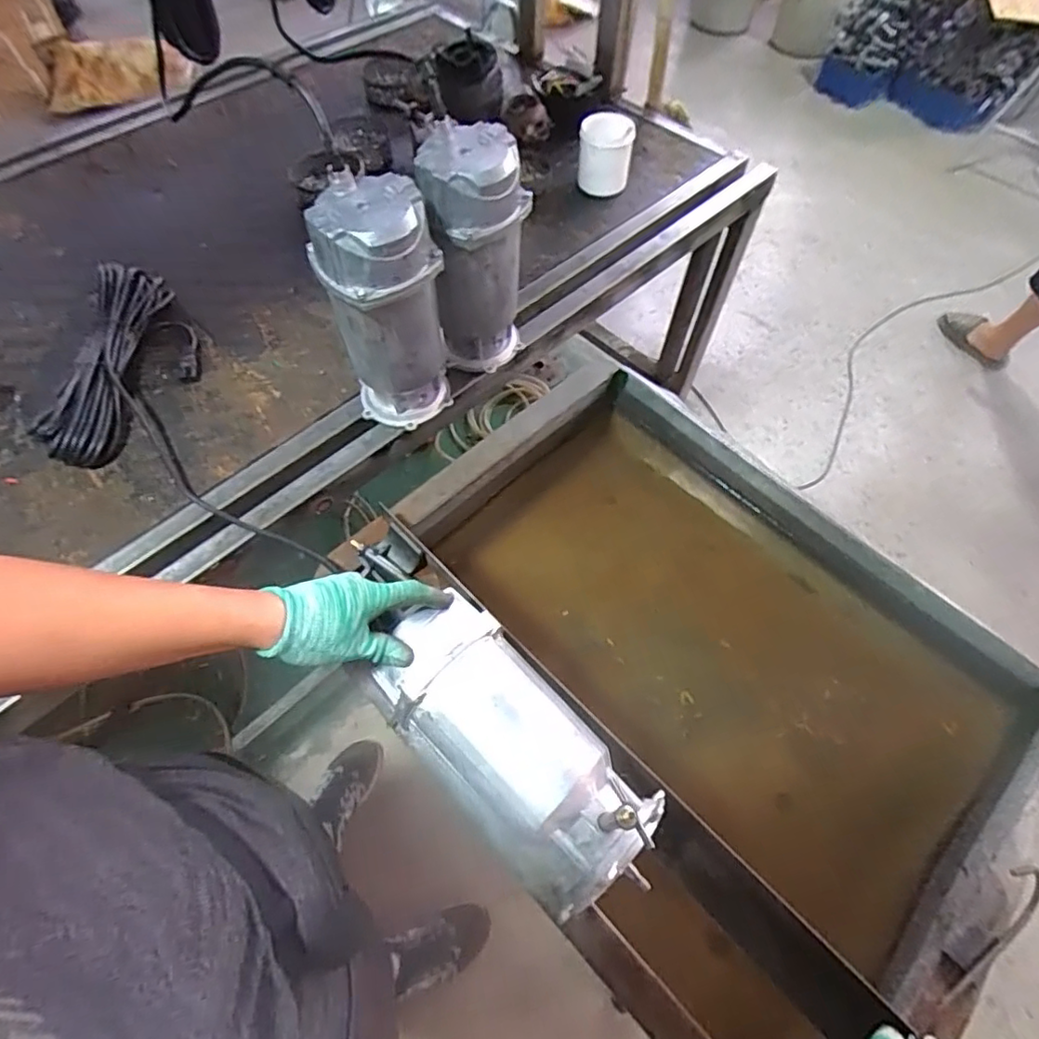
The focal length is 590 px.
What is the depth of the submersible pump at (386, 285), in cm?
72.7
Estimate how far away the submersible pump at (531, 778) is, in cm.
56.7
